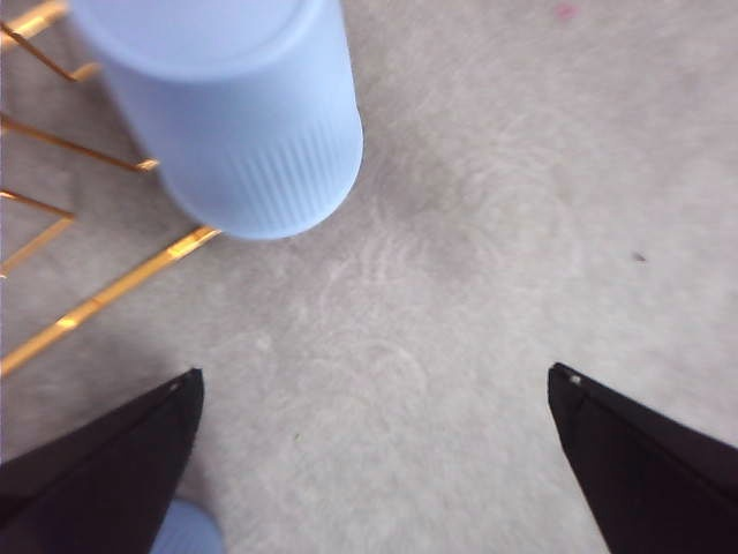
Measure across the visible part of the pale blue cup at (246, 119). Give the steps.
Physical span: about 7.0 cm
Endpoints: (127, 119), (359, 119)
Apparent span = 359 - 127 = 232 px
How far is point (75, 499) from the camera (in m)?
0.08
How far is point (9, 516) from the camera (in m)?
0.07
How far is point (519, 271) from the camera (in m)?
0.27
